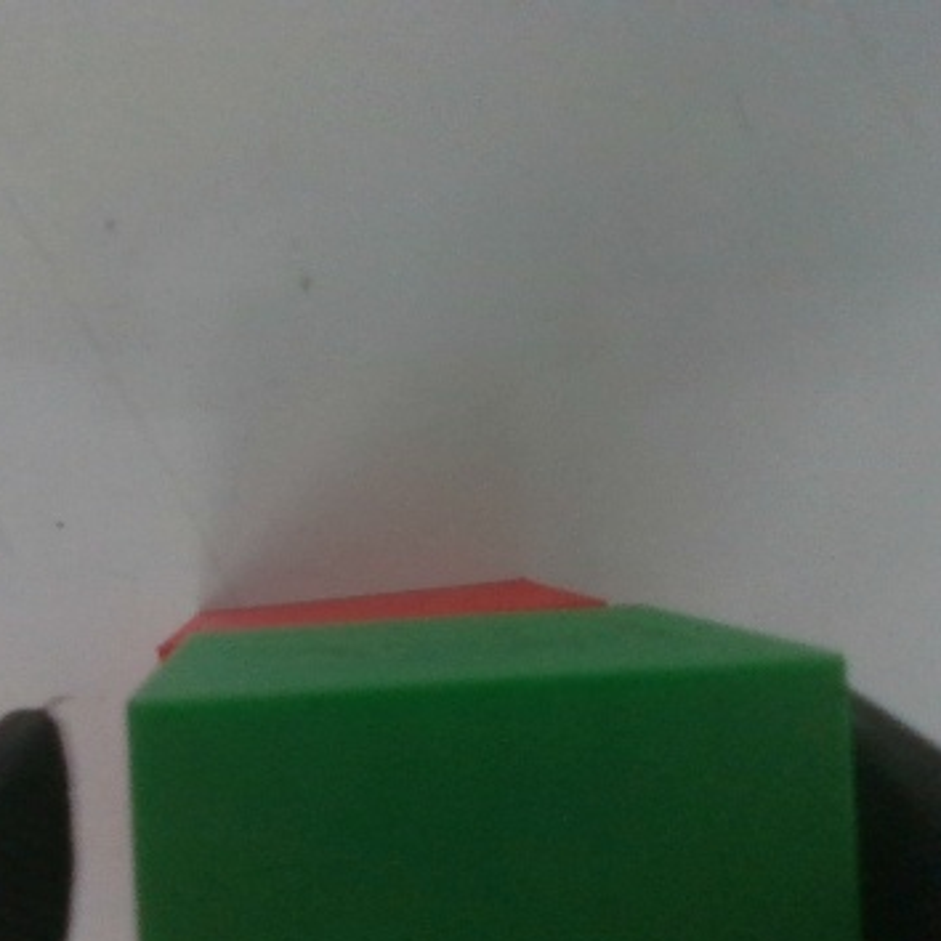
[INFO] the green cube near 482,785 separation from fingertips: 3.4 centimeters
